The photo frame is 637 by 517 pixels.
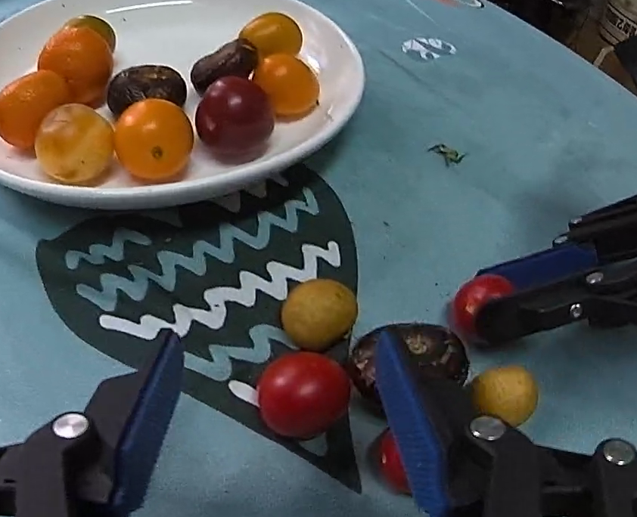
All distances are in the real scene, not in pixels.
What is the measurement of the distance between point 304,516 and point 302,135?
0.184m

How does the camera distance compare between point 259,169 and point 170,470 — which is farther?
point 259,169

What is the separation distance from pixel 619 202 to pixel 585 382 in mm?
91

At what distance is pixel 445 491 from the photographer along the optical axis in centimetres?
6.9

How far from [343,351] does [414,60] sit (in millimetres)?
242

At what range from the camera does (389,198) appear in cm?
23.9

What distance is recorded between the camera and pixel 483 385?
0.160 metres

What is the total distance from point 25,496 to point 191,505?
0.093m

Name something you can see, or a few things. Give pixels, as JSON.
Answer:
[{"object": "plate", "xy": [339, 103]}]

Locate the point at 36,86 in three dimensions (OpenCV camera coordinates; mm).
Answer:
(-136, -82, 185)

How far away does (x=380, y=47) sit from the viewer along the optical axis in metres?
0.329

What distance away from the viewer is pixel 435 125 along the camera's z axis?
0.284 m

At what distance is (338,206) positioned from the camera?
231 millimetres

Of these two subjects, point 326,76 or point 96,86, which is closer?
point 96,86

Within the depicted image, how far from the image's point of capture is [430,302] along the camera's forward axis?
20.5cm

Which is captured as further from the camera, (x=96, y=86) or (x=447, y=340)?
(x=96, y=86)

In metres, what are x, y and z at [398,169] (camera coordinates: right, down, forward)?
(0.045, -0.049, 0.252)

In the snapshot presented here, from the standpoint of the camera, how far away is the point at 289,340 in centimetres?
18.2
